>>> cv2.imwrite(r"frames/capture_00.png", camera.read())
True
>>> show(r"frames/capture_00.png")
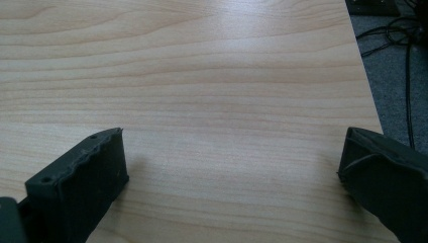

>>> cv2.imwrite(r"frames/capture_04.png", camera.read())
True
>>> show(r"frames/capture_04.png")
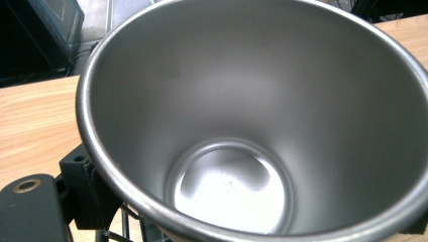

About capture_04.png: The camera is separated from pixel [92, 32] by 1563 mm.
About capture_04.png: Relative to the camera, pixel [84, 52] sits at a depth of 1417 mm.
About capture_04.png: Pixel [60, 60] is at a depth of 1156 mm.
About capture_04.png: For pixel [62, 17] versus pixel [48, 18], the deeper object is pixel [62, 17].
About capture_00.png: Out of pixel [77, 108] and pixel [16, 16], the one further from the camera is pixel [16, 16].
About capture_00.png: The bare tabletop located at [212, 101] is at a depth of 146 mm.
